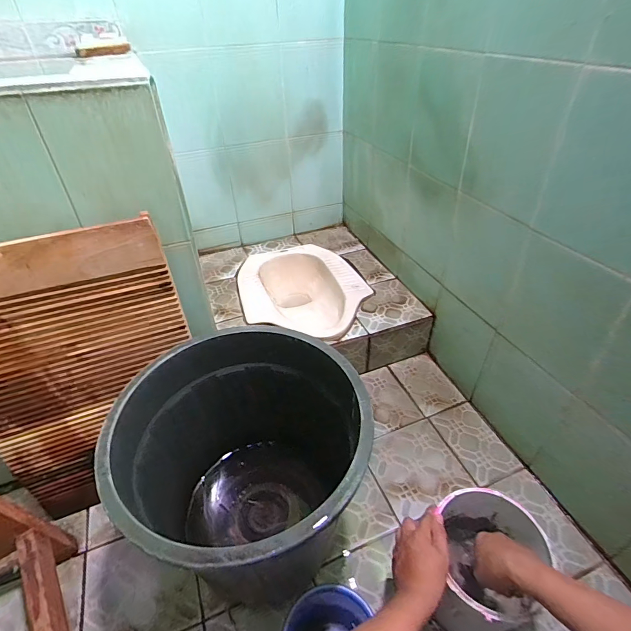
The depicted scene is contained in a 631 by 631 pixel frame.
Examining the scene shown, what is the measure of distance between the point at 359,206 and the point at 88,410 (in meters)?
1.02

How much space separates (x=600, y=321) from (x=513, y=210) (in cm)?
25.9

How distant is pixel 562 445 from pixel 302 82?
120.6 centimetres

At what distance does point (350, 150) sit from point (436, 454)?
100.4 cm

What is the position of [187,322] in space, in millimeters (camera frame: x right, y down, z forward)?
(-250, 13, 741)

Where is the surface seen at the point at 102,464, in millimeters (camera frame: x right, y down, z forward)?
(-280, 195, 499)

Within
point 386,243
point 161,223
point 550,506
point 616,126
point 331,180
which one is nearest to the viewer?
point 616,126

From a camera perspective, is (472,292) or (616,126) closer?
(616,126)

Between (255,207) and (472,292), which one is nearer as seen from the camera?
(472,292)

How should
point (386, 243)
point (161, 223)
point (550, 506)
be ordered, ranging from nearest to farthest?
point (161, 223) → point (550, 506) → point (386, 243)

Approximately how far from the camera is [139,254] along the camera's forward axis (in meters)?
0.61

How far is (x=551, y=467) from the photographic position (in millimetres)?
843

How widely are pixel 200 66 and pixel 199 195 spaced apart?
14.32 inches

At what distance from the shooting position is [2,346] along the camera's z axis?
60.7cm

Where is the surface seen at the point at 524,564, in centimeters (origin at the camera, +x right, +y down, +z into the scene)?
(26.9, 32.0, 48.9)

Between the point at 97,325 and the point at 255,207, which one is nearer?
the point at 97,325

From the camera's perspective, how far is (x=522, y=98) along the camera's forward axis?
0.71m

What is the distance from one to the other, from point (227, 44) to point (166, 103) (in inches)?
9.29

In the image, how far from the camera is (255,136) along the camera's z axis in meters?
1.22

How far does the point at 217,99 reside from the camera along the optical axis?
112.7cm

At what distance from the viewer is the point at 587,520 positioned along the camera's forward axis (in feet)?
2.65

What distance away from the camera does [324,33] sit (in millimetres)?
1155

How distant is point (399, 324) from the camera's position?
104.5 centimetres
